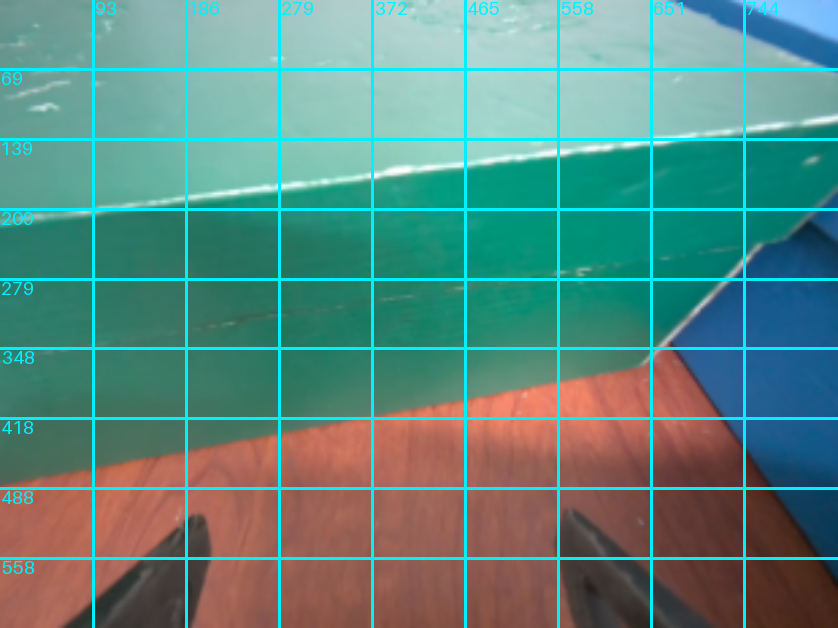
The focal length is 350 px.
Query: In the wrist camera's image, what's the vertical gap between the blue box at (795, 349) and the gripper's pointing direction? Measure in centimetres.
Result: Up by 1.7 centimetres.
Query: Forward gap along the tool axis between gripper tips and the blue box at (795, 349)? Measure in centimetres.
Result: About 5.5 centimetres.
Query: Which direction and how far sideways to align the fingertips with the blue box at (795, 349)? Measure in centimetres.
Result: Right by 15.9 centimetres.
